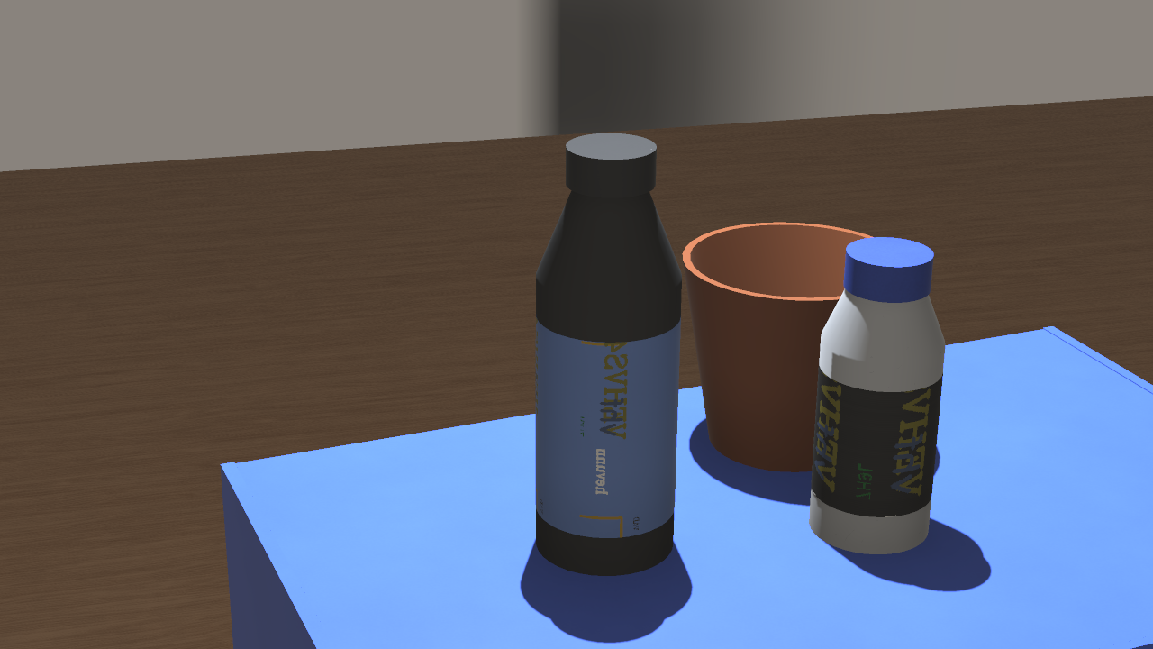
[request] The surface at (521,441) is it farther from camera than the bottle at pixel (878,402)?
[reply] Yes
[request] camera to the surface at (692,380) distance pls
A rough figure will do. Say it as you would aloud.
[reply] One hundred fifty-eight inches
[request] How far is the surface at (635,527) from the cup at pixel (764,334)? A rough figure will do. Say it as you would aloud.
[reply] Four inches
